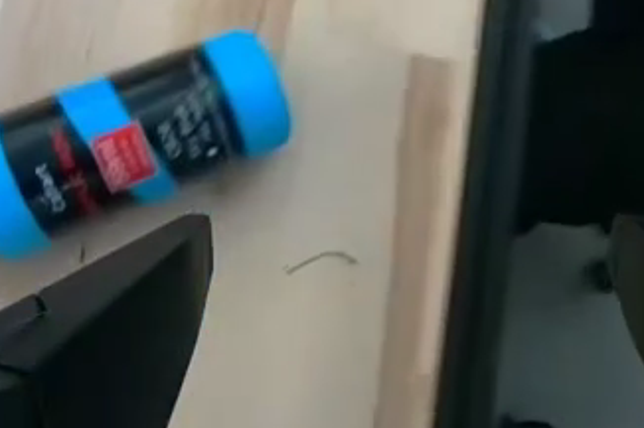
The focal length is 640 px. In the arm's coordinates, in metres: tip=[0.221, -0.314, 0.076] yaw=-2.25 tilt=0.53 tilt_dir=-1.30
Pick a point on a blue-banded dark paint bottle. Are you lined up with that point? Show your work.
Blue-banded dark paint bottle: pixel (95, 150)
Going straight down, the gripper lands at: (296, 211)
Error right in the image ≈ -0.055 m
Error up in the image ≈ 0.016 m
Image right, in the arm's axes = (cos(yaw), sin(yaw)) = (cos(-2.25), sin(-2.25)) = (-0.628, -0.778)
Image up, in the arm's axes = (-sin(yaw), cos(yaw)) = (0.778, -0.628)
Move = error right × image right + error up × image up = -0.055 × (-0.628, -0.778) + 0.016 × (0.778, -0.628) = (0.047, 0.033) m
New position = tip + move = (0.221, -0.314) + (0.047, 0.033) = (0.268, -0.281) m
Length of the move = √(0.047² + 0.033²) = 0.057 m
Lined up (within 0.02 m)? 0.057 ≥ 0.02, so no
